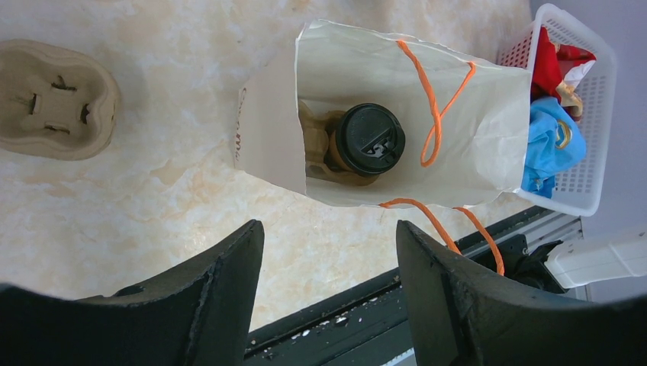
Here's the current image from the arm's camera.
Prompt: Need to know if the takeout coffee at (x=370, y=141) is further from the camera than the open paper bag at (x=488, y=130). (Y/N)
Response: Y

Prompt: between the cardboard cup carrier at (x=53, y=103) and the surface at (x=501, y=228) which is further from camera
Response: The surface at (x=501, y=228)

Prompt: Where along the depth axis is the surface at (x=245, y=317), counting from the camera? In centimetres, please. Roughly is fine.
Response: 12 centimetres

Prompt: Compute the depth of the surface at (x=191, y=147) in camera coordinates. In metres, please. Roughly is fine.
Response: 0.43 metres

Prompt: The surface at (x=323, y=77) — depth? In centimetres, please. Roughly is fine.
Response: 36 centimetres

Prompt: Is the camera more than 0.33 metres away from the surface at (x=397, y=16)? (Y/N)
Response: Y

